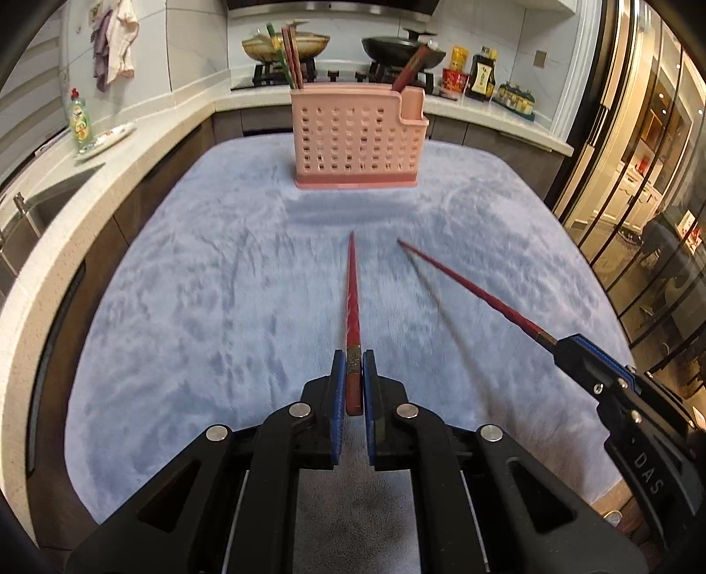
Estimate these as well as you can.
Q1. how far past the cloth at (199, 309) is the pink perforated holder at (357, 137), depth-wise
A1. The range offset of the pink perforated holder at (357, 137) beyond the cloth at (199, 309) is 9 centimetres.

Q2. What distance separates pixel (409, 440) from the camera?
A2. The range from the camera to pixel (409, 440) is 7 centimetres.

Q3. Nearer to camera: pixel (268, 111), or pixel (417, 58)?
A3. Of pixel (268, 111) and pixel (417, 58), the one in front from the camera's view is pixel (417, 58).

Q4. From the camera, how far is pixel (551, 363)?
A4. The distance from the camera to pixel (551, 363) is 21 centimetres.

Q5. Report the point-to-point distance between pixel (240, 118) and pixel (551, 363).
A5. The distance of pixel (240, 118) from pixel (551, 363) is about 90 centimetres.

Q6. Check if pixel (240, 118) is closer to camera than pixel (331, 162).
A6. no

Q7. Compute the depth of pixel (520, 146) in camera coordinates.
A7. The z-distance from the camera to pixel (520, 146) is 77 centimetres.

